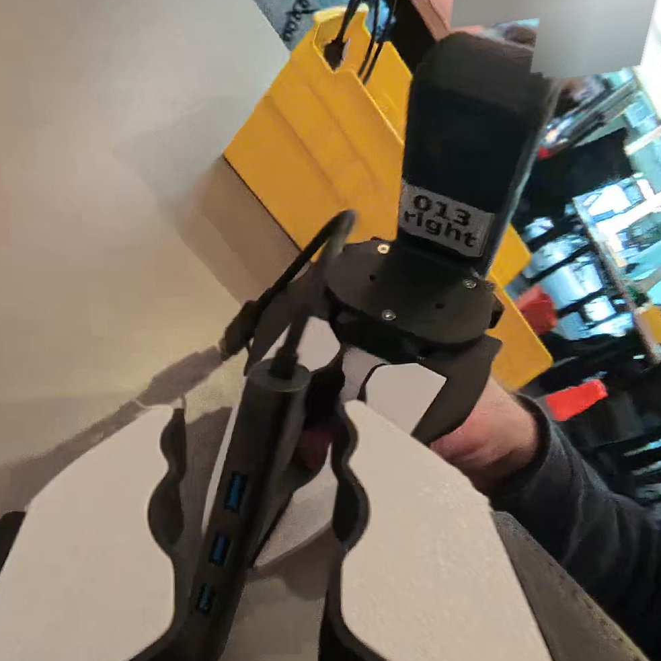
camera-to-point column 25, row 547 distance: 7 cm.
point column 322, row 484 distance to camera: 18 cm.
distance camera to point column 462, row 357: 23 cm.
